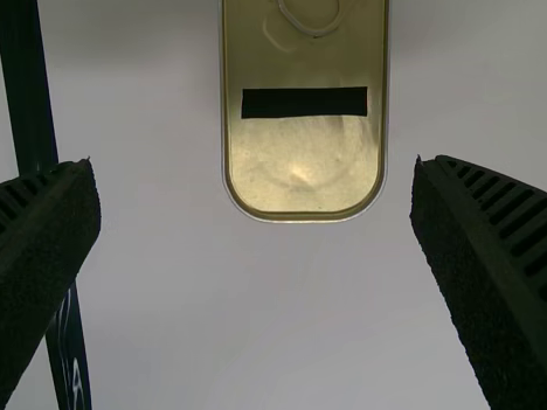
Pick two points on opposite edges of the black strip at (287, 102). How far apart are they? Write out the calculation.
Physical size ≈ 4.3 cm
Edge pixels: (242, 104), (366, 101)
Size in pixels = sqrt((366 - 242)^2 + (104 - 101)^2) = 124 px
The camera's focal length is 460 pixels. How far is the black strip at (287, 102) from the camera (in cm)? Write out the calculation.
Depth = focal length * physical size / size in pixels = 460 * 4.3 / 124 = 16.0 cm
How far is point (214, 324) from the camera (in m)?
0.221
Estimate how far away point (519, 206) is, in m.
0.092
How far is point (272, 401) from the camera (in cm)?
23.0
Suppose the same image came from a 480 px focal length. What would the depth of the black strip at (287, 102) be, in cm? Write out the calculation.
Depth = focal length * physical size / size in pixels = 480 * 4.3 / 124 = 16.6 cm
